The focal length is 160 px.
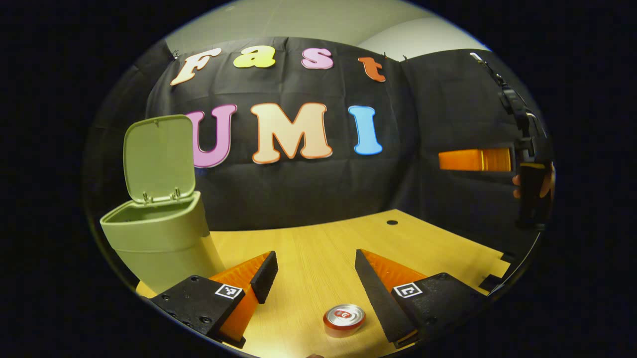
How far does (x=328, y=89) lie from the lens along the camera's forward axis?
26.47 inches

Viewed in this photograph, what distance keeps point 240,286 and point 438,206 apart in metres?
0.982

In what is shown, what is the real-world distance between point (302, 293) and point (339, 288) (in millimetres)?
84

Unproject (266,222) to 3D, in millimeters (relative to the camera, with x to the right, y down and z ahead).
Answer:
(-229, 206, 666)

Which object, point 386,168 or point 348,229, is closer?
point 348,229

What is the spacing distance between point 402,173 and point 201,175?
97.9cm

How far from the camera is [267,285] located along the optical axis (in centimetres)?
10.3

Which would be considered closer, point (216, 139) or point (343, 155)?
point (216, 139)

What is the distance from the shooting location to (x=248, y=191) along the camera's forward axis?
621 millimetres

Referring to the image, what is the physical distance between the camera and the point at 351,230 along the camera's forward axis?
60.0cm

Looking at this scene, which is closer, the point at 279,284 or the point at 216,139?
the point at 279,284

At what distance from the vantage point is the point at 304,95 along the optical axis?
2.119ft

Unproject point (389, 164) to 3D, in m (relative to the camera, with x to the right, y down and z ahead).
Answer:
(0.366, -0.098, 0.756)

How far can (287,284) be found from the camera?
30.7cm

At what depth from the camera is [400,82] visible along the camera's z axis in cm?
75.0

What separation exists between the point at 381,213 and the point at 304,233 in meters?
0.413

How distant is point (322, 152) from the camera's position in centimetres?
69.6

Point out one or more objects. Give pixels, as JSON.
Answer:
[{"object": "olive-green plastic bin", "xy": [159, 238]}]
